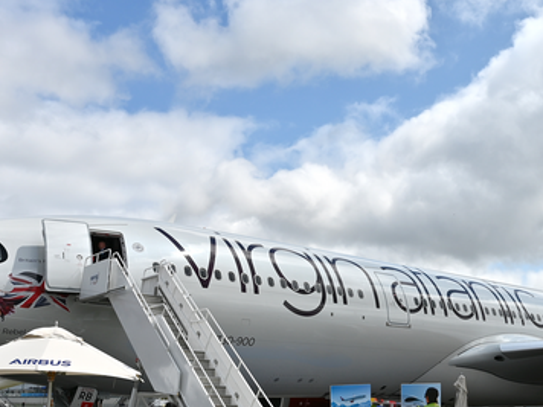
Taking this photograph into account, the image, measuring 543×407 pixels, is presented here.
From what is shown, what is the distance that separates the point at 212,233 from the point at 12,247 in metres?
3.51

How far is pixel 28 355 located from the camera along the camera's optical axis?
9681 millimetres

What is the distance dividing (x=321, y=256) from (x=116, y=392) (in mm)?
5228

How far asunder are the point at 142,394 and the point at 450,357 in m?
9.21

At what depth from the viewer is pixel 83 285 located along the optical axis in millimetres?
12902

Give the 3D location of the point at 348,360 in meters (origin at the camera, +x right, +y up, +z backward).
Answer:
(1.61, -3.29, -15.63)

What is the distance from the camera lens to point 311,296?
14.9 m

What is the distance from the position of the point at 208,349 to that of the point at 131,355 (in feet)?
7.58

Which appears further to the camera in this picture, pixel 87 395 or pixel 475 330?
pixel 475 330

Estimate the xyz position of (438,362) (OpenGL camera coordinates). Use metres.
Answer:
(4.03, -3.85, -17.84)

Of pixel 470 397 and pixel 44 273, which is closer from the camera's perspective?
pixel 44 273

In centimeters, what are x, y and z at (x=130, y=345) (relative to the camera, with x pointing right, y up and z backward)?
(-234, -241, -1310)

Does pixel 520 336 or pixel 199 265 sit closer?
pixel 199 265

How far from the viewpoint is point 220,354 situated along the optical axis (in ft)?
37.6

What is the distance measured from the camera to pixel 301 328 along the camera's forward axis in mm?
14559

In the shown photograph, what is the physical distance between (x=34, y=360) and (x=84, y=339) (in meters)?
3.38

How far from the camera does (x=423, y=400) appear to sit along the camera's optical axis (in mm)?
11235

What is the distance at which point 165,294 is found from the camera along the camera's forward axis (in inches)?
495

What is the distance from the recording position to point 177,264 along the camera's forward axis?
13346 millimetres

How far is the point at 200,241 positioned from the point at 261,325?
1.90 metres

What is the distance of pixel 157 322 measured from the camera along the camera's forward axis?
38.9 feet
